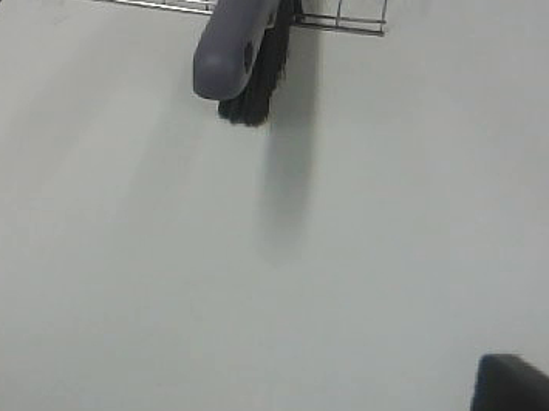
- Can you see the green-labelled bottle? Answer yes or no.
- No.
- Of the brush and point 2,121, which one is farther from the camera?
- Comparing point 2,121 with the brush, the object at greater depth is point 2,121.
